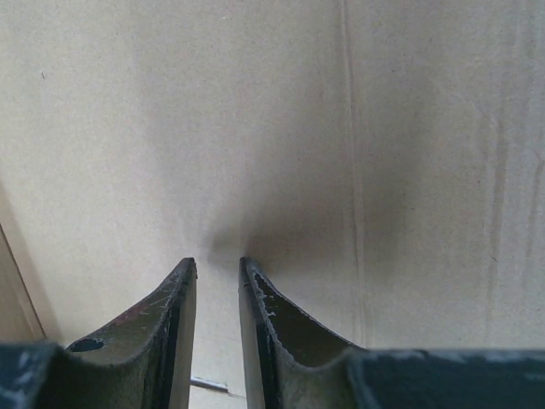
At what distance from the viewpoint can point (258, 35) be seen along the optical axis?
4.48 inches

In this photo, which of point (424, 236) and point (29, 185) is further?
point (29, 185)

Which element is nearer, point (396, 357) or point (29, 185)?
point (396, 357)

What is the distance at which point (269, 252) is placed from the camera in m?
0.14

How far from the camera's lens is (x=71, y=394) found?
0.04 meters

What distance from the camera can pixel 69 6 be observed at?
12.8 cm

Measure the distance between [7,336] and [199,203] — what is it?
14.2 centimetres

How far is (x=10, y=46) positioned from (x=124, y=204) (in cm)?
7.3

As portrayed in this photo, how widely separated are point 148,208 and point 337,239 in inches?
2.82

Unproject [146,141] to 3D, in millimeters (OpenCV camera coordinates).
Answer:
(-45, -22, 140)

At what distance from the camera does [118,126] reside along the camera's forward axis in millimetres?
141

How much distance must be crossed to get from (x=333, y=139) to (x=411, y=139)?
2.0 centimetres

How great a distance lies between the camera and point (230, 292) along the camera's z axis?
0.510 ft

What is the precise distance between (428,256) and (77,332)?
0.18 metres

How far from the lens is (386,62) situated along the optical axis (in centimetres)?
10.6

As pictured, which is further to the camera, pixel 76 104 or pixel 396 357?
pixel 76 104

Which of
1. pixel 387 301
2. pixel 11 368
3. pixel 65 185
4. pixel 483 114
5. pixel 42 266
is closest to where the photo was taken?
pixel 11 368

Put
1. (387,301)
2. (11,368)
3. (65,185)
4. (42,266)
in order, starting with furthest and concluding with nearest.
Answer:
(42,266) > (65,185) > (387,301) > (11,368)

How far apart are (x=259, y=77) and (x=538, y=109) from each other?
0.228 feet

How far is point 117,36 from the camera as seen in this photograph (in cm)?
12.7

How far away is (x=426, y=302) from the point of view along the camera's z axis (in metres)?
0.13

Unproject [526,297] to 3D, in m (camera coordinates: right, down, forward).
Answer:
(0.070, 0.026, 0.119)

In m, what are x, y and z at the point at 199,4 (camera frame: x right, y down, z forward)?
(-0.021, -0.058, 0.115)
